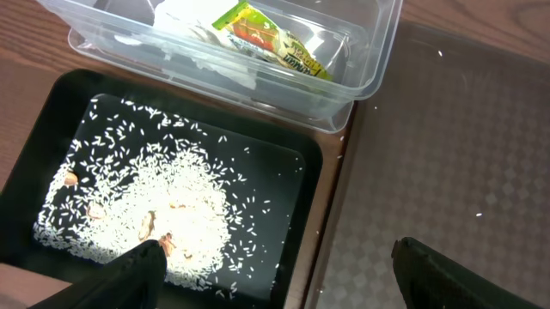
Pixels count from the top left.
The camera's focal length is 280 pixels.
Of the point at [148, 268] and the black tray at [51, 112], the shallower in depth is the point at [148, 268].
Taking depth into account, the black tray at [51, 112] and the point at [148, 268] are 10.7 inches apart.
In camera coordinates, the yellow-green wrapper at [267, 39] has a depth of 12.0 inches.
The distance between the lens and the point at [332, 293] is 11.2 inches.
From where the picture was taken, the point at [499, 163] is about 12.6 inches away.
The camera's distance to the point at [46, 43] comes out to 12.7 inches.
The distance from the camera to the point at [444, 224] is 12.0 inches.
